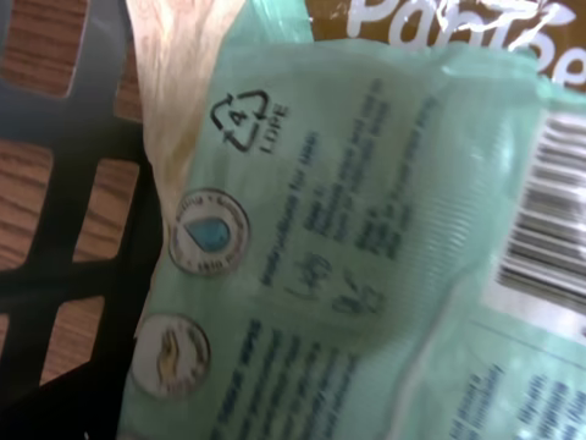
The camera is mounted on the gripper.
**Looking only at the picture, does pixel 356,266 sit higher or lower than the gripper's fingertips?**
In the picture, pixel 356,266 appears higher than the gripper's fingertips.

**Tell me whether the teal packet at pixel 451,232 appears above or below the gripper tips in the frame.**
The teal packet at pixel 451,232 appears above the gripper tips in the frame.

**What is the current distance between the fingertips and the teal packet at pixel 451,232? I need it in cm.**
5.4 cm in a straight line.

